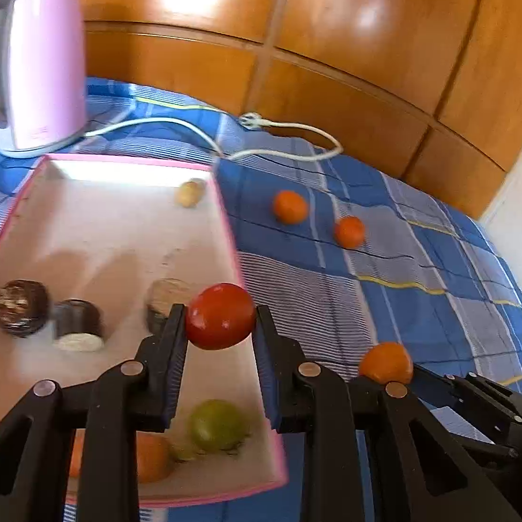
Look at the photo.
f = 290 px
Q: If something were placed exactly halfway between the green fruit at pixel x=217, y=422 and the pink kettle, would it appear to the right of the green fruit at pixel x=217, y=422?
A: no
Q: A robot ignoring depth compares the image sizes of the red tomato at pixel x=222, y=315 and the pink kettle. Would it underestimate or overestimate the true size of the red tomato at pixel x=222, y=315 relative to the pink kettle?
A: overestimate
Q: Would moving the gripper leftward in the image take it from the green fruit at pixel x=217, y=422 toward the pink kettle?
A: yes
